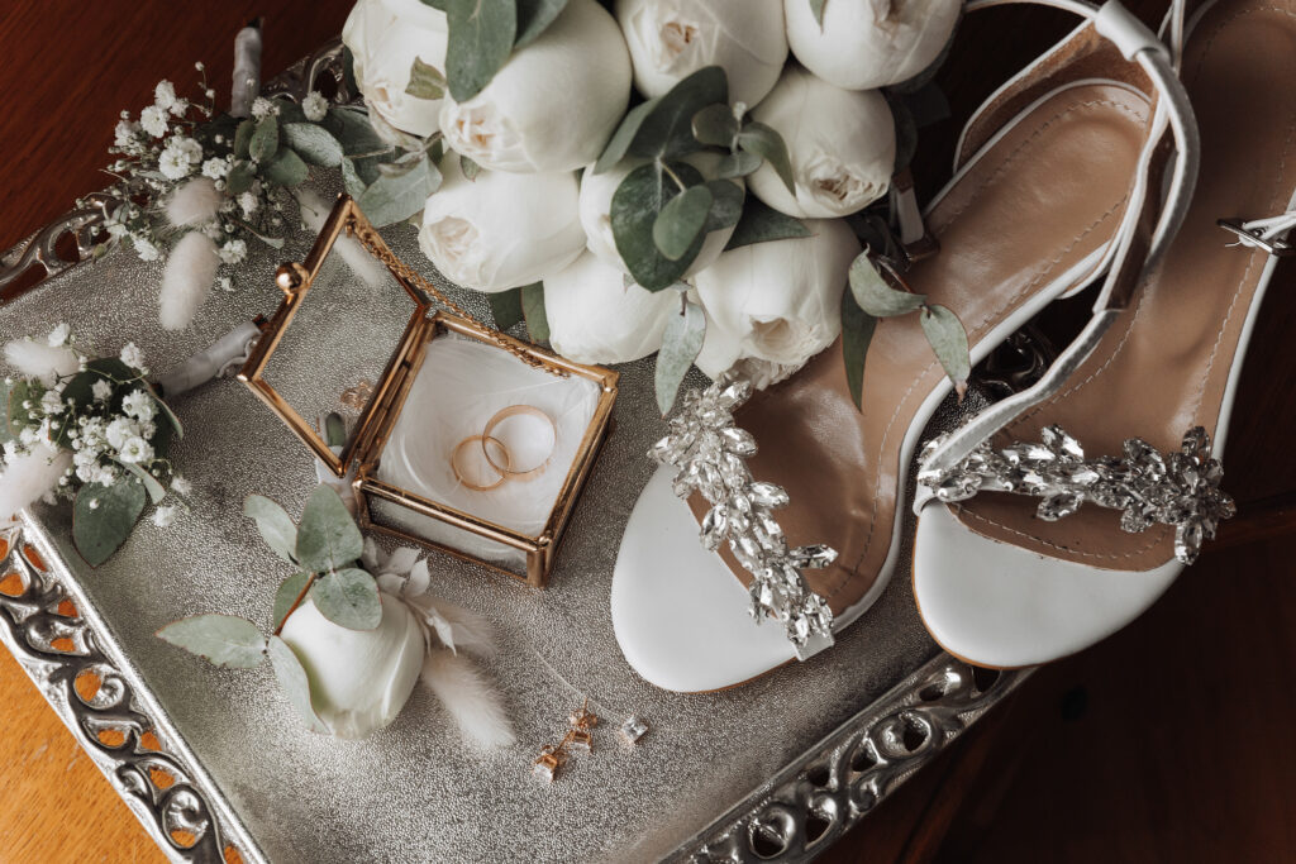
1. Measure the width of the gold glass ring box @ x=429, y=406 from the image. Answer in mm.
65 millimeters.
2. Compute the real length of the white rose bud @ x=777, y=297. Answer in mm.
51 millimeters.
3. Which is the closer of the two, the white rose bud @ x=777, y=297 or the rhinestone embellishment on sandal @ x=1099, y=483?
The white rose bud.
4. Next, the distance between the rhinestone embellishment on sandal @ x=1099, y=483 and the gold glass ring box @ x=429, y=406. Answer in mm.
199 millimeters.
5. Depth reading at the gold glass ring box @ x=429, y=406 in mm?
409 millimeters.
